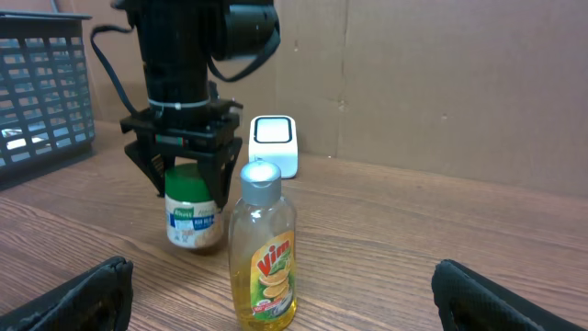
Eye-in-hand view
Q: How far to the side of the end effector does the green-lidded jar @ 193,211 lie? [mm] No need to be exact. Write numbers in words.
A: one hundred six millimetres to the left
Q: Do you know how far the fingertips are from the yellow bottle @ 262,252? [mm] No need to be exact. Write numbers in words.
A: one hundred forty-three millimetres
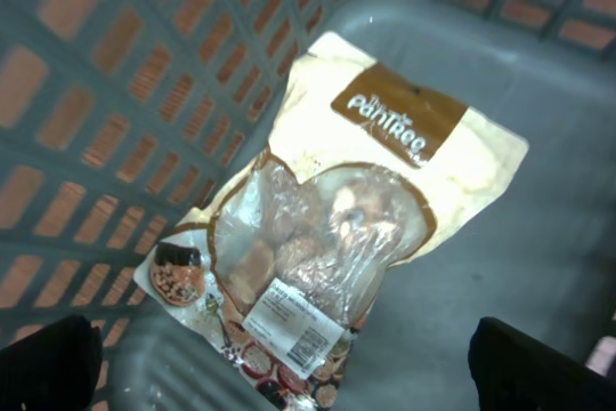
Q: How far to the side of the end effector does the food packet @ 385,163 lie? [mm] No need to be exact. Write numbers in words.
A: sixty-eight millimetres to the right
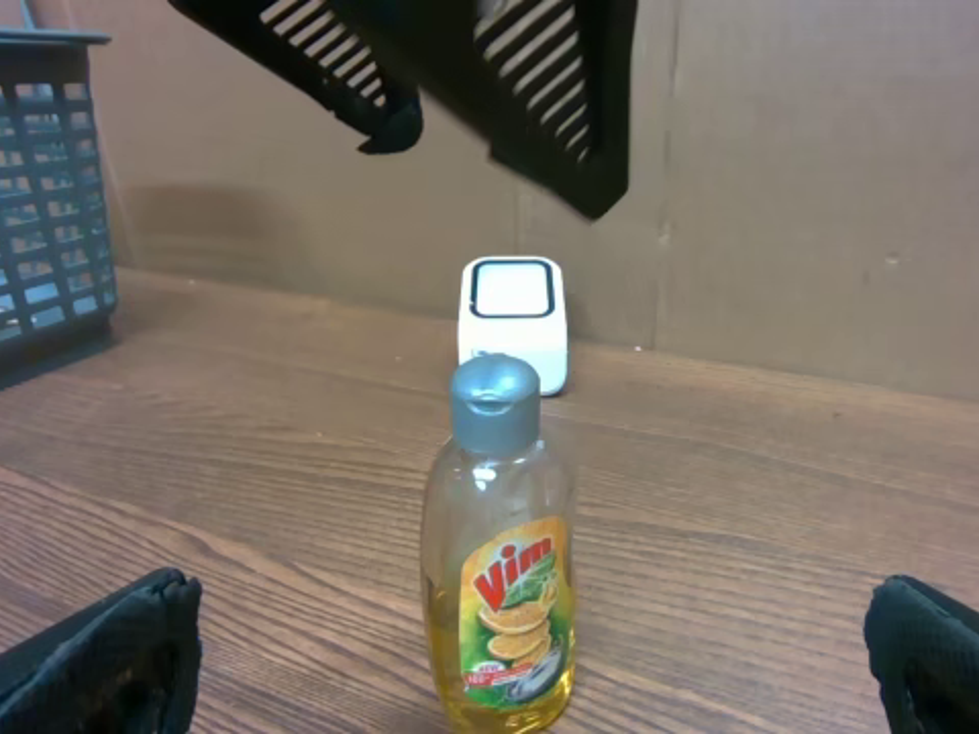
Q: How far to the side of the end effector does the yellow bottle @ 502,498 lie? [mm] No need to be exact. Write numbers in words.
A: eighteen millimetres to the left
